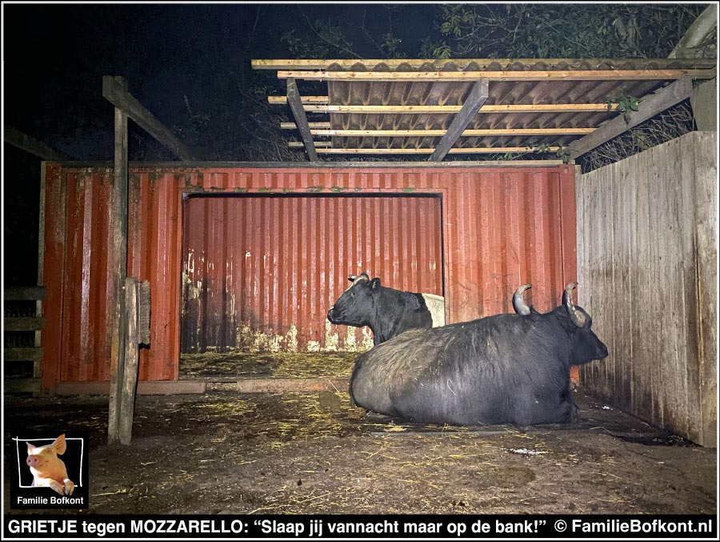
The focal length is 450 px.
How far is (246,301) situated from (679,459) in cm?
837

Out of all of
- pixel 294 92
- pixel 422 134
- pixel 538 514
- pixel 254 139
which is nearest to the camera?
pixel 538 514

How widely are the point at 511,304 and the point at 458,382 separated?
2.72m

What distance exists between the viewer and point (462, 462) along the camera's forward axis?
414 cm

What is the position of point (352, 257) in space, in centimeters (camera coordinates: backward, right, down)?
(-1041, -18, -31)

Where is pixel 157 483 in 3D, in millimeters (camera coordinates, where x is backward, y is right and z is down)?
(-3758, -1689, 1765)

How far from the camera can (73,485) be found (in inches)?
137

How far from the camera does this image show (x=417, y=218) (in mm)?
10758

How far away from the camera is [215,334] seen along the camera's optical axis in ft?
34.1

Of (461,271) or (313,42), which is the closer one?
(461,271)

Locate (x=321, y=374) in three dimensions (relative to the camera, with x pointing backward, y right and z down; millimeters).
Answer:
(-7762, -667, 1775)

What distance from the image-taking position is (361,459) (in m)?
4.25

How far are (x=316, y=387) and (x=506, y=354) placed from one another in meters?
3.19

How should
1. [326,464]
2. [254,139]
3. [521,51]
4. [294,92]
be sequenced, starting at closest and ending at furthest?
[326,464] < [294,92] < [521,51] < [254,139]

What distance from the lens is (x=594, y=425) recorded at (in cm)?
515

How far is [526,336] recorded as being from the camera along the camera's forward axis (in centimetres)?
551

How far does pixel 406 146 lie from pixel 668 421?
535 centimetres

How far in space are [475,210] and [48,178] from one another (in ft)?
22.3

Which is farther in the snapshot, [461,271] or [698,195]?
[461,271]

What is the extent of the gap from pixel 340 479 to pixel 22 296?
5.77 m

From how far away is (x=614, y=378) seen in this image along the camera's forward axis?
608 cm

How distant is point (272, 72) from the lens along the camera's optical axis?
1439 cm

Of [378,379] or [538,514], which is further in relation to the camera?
[378,379]
